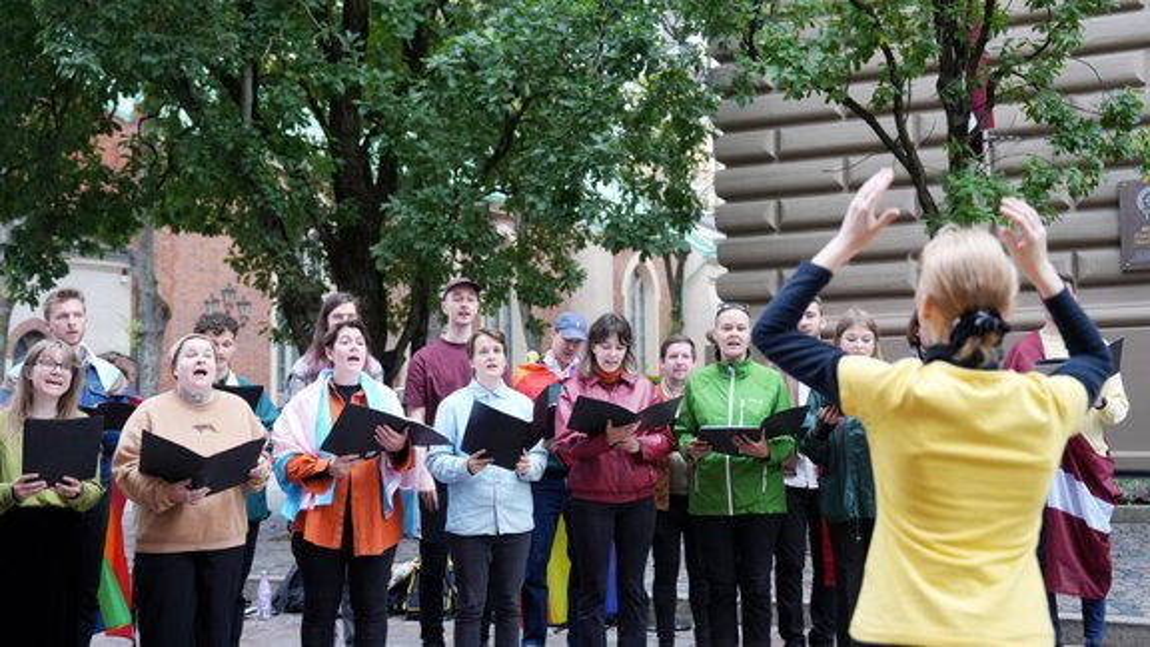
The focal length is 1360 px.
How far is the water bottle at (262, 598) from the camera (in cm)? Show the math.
Edge pixels: (263, 571), (263, 619)
Physical span ≈ 35.7 cm
Apparent span = 619 − 571 = 48 px
Distance = focal length × physical span / apparent span = 1360 × 35.7 / 48 = 1011.5 cm
